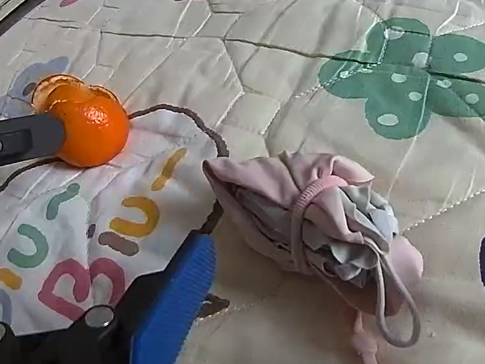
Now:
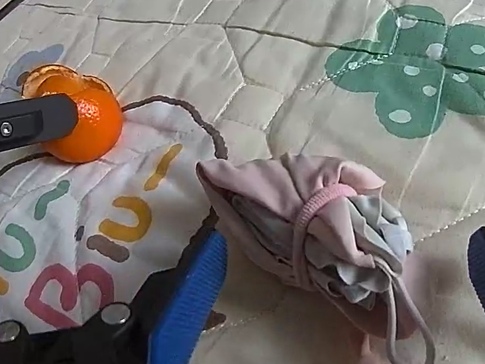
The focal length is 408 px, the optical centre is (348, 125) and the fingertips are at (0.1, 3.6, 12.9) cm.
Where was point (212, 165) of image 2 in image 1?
[217, 162]
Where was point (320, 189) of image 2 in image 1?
[315, 180]
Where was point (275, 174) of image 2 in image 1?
[274, 169]
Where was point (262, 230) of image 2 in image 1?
[262, 219]
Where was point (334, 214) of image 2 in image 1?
[328, 200]
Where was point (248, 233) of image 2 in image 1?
[250, 223]
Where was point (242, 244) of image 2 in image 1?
[243, 233]
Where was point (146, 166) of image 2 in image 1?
[152, 169]
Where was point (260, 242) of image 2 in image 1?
[261, 230]
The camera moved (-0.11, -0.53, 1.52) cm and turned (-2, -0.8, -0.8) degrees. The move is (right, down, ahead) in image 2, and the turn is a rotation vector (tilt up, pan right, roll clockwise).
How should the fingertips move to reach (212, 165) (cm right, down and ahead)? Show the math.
Match in image 1: (217, 162)
Lens distortion: small
Without the rotation = (217, 162) rotated by (2, 0.8, 0.8) degrees = (223, 146)
Parallax in y = 146 - 165 = -19 px
Pixels from centre = 146 - 125 = 21 px
Depth = (focal length × move down - pixels from centre × move ahead) / parallax = (408 × (-0.53) - 21 × 1.52) / (-19) = (-216.24 - 31.92) / (-19) = -248.16 / (-19) = 13.1 cm
Right of the camera ≈ -4.6 cm
Down from the camera ≈ 1.3 cm
From the fingertips = (right, down, depth) - fingertips = (-4.6, 1.3, 13.1) - (0.1, 3.6, 12.9) = (-4.7, -2.3, 0.2) cm
Is that point where the fingertips would close? no
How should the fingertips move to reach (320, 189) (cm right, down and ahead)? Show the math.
Match in image 1: (315, 180)
Lens distortion: small
Without the rotation = (315, 180) rotated by (2, 0.8, 0.8) degrees = (320, 165)
Parallax in y = 165 - 189 = -24 px
Pixels from centre = 165 - 125 = 40 px
Depth = (focal length × move down - pixels from centre × move ahead) / parallax = (408 × (-0.53) - 40 × 1.52) / (-24) = (-216.24 - 60.8) / (-24) = -277.04 / (-24) = 11.5 cm
Right of the camera = (x - centre x) × depth / focal length = (320 - 348) × 11.5 / 408 = -0.8 cm
Down from the camera = (y - centre y) × depth / focal length = (189 - 125) × 11.5 / 408 = 1.8 cm
From the fingertips = (right, down, depth) - fingertips = (-0.8, 1.8, 11.5) - (0.1, 3.6, 12.9) = (-0.9, -1.8, -1.4) cm
Is that point where the fingertips would close? no
